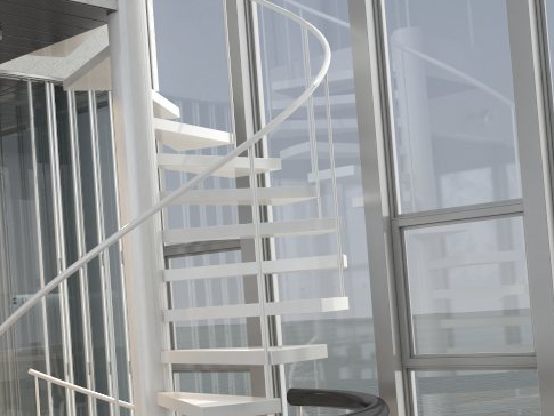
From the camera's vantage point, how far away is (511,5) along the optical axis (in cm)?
519

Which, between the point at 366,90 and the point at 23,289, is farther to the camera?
the point at 23,289

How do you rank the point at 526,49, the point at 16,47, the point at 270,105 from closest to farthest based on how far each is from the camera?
the point at 526,49, the point at 16,47, the point at 270,105

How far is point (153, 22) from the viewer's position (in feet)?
22.7

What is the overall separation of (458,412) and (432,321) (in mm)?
494

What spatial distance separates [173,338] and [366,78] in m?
2.23

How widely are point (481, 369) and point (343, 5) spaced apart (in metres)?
2.19

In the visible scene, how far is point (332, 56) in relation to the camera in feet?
19.7

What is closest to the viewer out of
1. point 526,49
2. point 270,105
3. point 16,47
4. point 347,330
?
point 526,49

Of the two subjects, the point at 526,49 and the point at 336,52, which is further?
the point at 336,52

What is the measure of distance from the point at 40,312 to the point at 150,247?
1461 mm

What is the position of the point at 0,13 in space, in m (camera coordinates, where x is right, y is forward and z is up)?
(-1.34, 4.88, 0.95)

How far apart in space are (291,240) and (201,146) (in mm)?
786

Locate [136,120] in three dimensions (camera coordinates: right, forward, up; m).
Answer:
(-0.69, 5.00, 0.43)

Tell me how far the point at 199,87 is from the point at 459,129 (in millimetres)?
1911

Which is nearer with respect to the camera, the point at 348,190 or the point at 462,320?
the point at 462,320

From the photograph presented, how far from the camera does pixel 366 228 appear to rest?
5681 millimetres

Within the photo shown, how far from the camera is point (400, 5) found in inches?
225

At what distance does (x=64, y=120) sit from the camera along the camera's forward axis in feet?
21.1

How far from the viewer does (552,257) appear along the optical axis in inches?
198

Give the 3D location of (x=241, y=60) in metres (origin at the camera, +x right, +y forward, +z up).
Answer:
(-0.22, 6.29, 0.90)

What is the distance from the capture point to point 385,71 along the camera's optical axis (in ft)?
18.9

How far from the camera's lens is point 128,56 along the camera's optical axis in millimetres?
5020
